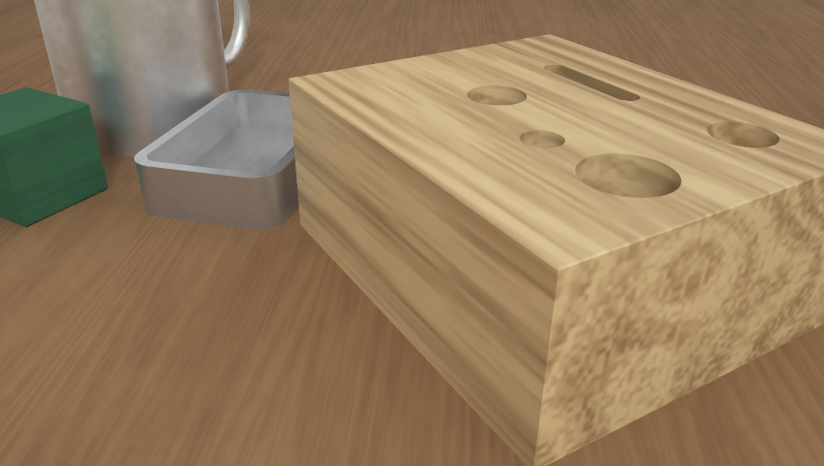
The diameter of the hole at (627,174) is 3.0 cm.
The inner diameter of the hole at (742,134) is 2.2 cm.
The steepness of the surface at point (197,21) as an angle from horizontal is 90 deg.
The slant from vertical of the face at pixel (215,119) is 0 deg.
